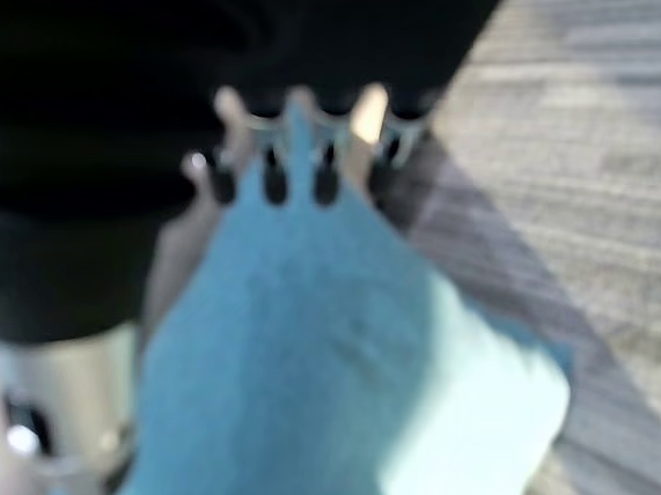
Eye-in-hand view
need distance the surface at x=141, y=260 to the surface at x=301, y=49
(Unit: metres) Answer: approx. 0.050 metres
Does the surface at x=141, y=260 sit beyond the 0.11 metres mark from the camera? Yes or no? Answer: no
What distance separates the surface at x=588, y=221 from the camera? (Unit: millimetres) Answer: approx. 464 millimetres
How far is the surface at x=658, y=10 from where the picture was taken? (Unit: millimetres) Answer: approx. 539 millimetres
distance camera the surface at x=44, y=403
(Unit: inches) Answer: approx. 2.7 inches
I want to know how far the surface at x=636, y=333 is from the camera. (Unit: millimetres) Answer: approx. 391 millimetres
